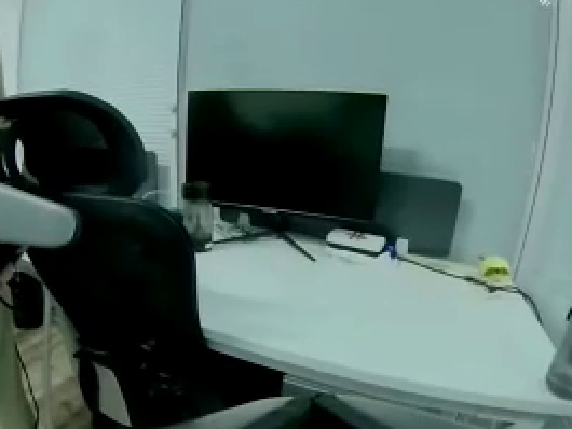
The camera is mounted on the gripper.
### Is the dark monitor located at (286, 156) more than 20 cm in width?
yes

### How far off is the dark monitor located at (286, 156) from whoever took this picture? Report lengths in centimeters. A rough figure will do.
91 cm

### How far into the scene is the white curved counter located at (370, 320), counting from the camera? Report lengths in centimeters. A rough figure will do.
59 cm

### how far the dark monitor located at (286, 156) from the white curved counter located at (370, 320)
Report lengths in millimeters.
529 mm

